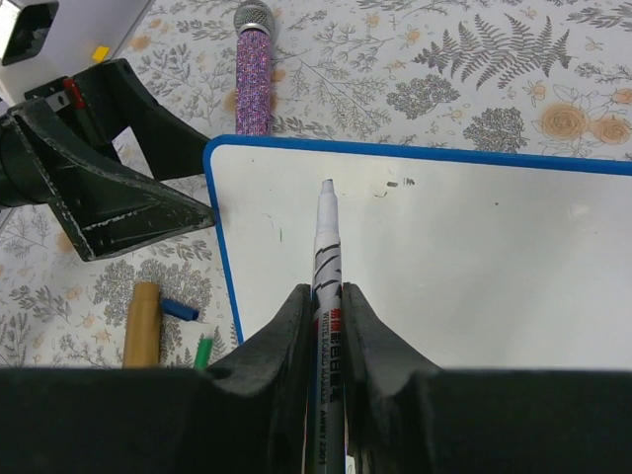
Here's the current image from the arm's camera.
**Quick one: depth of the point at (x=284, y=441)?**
Along the camera's viewing axis, the point at (x=284, y=441) is 65 millimeters out.

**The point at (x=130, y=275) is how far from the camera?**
The point at (x=130, y=275) appears at a camera distance of 484 millimeters.

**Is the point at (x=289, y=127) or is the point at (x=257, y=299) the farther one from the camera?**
In terms of distance to the camera, between the point at (x=289, y=127) and the point at (x=257, y=299) the larger belongs to the point at (x=289, y=127).

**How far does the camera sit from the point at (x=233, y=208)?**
The camera depth at the point at (x=233, y=208) is 300 millimeters.

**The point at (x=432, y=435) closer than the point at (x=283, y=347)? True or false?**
True

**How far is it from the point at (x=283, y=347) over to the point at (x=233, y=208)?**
A string stretched from the point at (x=283, y=347) to the point at (x=233, y=208) would measure 219 millimeters.

